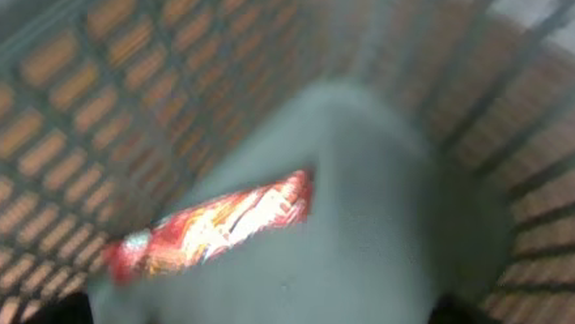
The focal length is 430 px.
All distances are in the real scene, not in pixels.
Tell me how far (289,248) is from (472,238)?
151mm

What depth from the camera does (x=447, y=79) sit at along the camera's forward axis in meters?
0.33

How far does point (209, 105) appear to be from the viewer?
12.17 inches

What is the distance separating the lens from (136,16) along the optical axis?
8.26 inches

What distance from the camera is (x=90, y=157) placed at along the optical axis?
0.828 feet

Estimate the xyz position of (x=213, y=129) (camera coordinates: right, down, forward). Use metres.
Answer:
(-0.060, -0.026, 0.338)

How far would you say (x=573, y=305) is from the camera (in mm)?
234

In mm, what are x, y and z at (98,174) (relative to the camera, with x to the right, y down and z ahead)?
(-123, 8, 268)

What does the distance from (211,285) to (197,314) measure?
25 mm

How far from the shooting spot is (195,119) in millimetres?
309

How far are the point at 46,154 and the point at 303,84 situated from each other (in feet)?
0.79

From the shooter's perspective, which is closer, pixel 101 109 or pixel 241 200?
pixel 101 109

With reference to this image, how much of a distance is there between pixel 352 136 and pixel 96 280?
0.858ft

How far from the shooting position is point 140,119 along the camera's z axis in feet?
0.86

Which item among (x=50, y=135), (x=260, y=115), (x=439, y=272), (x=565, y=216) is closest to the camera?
(x=50, y=135)

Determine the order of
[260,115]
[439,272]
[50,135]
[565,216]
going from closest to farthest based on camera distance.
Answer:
[50,135] < [565,216] < [439,272] < [260,115]

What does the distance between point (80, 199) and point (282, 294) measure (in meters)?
0.17

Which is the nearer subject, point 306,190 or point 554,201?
point 554,201

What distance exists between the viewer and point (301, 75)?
1.261ft

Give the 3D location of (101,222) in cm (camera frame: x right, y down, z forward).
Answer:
(-13.8, 4.5, 30.4)

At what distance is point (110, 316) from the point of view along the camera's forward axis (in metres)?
0.34

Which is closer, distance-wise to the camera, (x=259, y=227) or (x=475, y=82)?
(x=475, y=82)

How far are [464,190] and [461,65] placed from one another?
11.6cm
